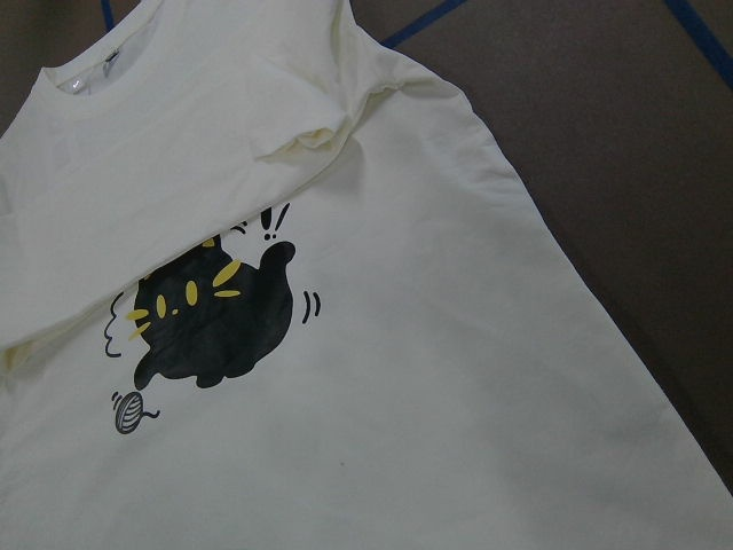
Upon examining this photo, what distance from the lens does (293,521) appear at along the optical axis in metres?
0.33

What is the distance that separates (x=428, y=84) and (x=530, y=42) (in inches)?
2.71

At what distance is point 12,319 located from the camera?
1.497 ft

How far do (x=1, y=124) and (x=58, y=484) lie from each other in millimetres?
387

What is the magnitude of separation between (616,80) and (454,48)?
0.11 meters

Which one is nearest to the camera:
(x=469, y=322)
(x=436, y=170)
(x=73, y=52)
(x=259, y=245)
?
(x=469, y=322)

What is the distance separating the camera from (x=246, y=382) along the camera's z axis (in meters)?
0.36

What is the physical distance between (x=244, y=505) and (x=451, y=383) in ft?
0.52

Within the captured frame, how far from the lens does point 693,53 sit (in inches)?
11.65

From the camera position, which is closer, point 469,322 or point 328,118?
point 469,322

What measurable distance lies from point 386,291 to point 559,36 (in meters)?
0.19

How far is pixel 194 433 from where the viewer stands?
37.2cm

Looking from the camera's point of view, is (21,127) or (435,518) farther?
(21,127)

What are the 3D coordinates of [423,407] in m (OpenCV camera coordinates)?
(0.032, 0.079, 0.312)

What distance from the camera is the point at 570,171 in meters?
0.31

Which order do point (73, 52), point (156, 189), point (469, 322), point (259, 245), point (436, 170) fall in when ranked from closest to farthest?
point (469, 322), point (436, 170), point (259, 245), point (156, 189), point (73, 52)

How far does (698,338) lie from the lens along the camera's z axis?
26.5cm

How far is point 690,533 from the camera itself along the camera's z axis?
246mm

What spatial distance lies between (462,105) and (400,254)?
106mm

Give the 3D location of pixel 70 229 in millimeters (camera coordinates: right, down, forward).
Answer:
(-265, -39, 472)

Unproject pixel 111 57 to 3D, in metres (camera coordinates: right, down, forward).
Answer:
(-0.246, -0.207, 0.507)

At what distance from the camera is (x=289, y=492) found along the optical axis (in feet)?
1.09

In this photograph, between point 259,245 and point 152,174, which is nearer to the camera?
point 259,245
